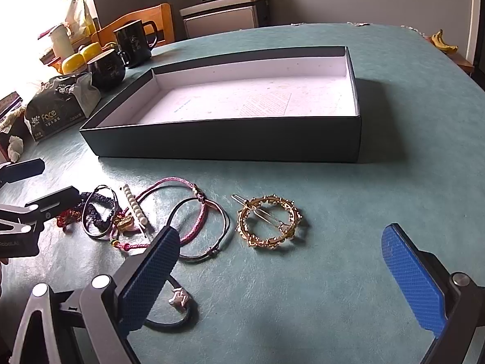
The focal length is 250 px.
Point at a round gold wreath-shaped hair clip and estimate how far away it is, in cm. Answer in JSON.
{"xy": [250, 205], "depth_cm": 16.7}
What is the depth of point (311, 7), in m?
1.280
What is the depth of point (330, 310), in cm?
11.1
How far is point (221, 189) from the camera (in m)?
0.187
